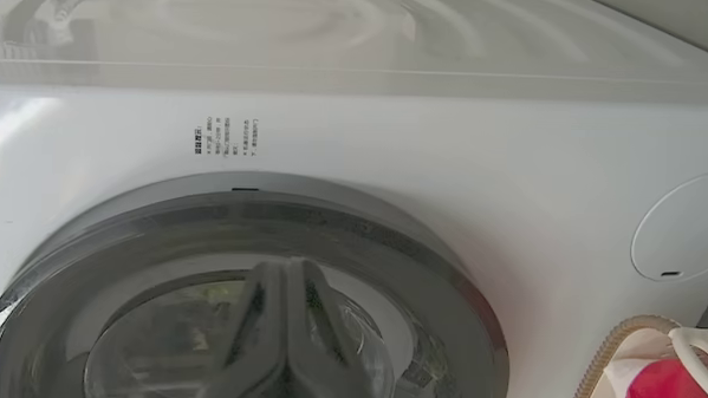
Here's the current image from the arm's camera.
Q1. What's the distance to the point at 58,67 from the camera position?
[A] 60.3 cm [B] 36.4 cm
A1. B

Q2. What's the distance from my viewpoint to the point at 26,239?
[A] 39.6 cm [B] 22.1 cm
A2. A

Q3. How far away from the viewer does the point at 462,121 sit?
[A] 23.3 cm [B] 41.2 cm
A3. B

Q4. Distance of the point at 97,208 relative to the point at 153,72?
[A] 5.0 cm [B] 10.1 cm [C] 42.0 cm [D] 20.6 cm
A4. B

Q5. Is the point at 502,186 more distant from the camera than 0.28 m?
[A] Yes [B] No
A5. A

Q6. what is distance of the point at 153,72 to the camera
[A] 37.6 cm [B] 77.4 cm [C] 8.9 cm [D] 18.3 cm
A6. A

